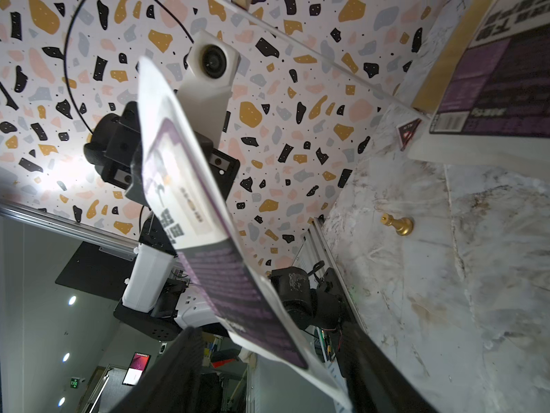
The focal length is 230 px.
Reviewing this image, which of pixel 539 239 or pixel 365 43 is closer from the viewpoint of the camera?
pixel 539 239

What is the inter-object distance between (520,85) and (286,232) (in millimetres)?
661

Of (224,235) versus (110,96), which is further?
(110,96)

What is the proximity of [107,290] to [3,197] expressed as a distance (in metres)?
0.379

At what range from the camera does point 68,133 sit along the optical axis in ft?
2.006

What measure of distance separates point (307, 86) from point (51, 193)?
0.776 metres

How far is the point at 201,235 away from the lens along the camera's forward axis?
0.310 ft

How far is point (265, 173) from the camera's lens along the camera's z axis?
0.680m

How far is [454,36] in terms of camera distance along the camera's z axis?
7.52 inches

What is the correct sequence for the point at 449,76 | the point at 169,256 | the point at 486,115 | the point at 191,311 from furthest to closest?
the point at 191,311, the point at 169,256, the point at 449,76, the point at 486,115

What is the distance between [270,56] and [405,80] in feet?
1.043

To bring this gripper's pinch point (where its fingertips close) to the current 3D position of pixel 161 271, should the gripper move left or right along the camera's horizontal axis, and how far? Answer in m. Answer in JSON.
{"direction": "left", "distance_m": 0.202}

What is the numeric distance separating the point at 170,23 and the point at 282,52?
10.56 inches

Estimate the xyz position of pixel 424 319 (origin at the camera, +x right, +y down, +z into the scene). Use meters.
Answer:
(0.196, 0.138, 0.305)

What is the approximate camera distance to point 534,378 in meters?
0.201

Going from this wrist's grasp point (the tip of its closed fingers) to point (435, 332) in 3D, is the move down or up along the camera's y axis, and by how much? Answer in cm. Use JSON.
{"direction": "down", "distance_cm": 9.5}

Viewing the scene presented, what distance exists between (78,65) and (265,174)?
52.2 cm

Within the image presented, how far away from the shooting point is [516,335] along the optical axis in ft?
0.720

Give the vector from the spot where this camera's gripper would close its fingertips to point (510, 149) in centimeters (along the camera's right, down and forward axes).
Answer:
(11.7, -7.6, 1.9)

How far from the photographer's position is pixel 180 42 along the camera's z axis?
1.799 ft

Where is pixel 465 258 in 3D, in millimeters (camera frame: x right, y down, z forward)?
(232, 60, 284)

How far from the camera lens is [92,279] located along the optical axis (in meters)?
0.760

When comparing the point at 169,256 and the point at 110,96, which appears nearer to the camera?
the point at 169,256

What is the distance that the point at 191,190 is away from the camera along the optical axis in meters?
0.086

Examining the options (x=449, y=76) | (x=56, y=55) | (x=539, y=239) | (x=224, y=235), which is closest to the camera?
(x=224, y=235)

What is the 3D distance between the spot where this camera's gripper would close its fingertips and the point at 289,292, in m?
0.326

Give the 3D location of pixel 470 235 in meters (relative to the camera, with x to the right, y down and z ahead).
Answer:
(0.241, 0.033, 0.287)
